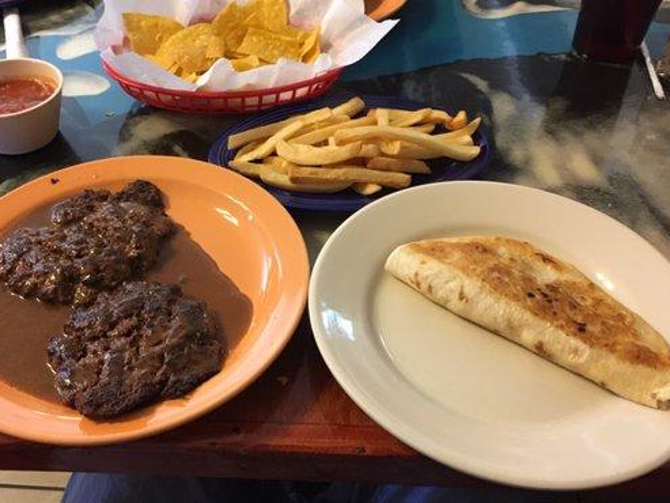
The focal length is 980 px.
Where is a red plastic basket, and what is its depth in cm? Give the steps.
Location: (223, 97)
Edge pixels: (128, 94), (337, 78)
Apparent span = √((337 − 128)² + (94 − 78)²) = 210 px
Actual span ≈ 19.2 cm
Depth = focal length × actual span ÷ apparent span = 980 × 19.2 ÷ 210 = 89.6 cm
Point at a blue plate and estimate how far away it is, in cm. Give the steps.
Location: (349, 196)
Edge pixels: (208, 152), (485, 163)
Apparent span = √((485 − 208)² + (163 − 152)²) = 277 px
Actual span ≈ 22.9 cm
Depth = focal length × actual span ÷ apparent span = 980 × 22.9 ÷ 277 = 81.0 cm
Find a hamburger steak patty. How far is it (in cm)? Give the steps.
Location: (86, 245)
Edge pixels: (0, 282), (165, 212)
Apparent span = √((165 − 0)² + (282 − 212)²) = 179 px
Actual span ≈ 13.6 cm
Depth = focal length × actual span ÷ apparent span = 980 × 13.6 ÷ 179 = 74.5 cm
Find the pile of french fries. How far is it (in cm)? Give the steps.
Location: (351, 147)
Edge pixels: (228, 163), (473, 133)
Apparent span = √((473 − 228)² + (163 − 133)²) = 247 px
Actual span ≈ 20.2 cm
Depth = focal length × actual span ÷ apparent span = 980 × 20.2 ÷ 247 = 80.1 cm
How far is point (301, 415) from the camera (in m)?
0.657
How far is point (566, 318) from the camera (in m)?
0.650
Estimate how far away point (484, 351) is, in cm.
66.7
